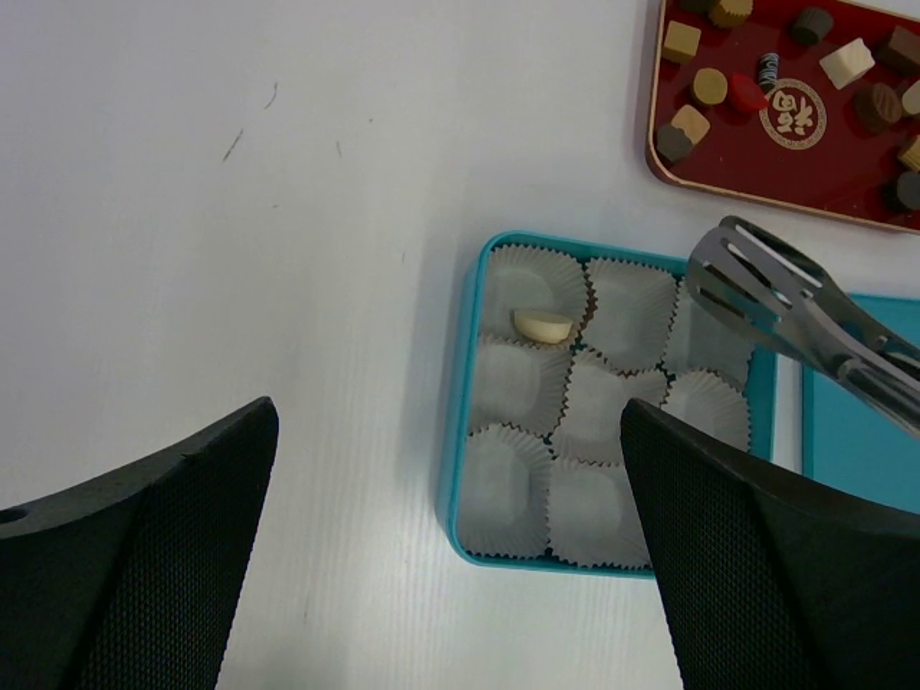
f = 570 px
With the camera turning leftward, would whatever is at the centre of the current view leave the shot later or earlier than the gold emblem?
later
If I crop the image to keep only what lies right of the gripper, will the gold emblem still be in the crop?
yes
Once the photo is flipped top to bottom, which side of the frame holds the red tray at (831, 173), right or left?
right
